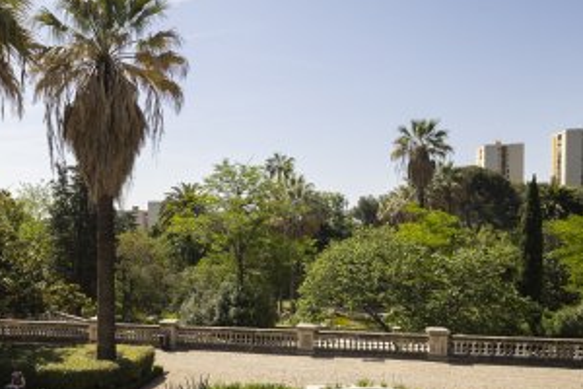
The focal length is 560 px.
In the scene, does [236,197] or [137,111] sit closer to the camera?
[137,111]

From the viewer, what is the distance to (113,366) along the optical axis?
16.4 meters

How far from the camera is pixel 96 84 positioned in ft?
53.5

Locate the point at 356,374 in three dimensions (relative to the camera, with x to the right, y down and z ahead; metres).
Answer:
(2.24, 6.46, 20.21)

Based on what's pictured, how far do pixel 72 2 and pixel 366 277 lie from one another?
1752cm

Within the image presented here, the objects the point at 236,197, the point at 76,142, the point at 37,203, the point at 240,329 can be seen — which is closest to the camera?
the point at 76,142

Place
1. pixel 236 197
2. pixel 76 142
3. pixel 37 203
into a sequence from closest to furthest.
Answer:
pixel 76 142, pixel 236 197, pixel 37 203

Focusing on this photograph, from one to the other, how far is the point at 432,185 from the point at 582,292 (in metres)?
22.2

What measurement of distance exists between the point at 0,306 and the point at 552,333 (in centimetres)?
2387

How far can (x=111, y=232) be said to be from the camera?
56.9 feet

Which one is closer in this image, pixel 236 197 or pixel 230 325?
pixel 230 325

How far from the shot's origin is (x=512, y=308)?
2660 centimetres

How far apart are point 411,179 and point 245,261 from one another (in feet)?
66.9

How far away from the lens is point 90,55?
16.4 metres

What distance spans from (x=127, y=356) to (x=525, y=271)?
84.6ft

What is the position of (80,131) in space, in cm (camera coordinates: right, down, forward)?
(-625, -187, 1620)

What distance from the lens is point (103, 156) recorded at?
53.4 feet

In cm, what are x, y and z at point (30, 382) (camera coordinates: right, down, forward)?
(-794, 570, 1558)

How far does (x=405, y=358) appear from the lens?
23.0 meters

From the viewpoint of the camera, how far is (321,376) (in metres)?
19.8

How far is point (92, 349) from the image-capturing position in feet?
62.7

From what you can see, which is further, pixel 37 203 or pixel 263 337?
pixel 37 203

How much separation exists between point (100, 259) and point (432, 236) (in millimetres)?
21508
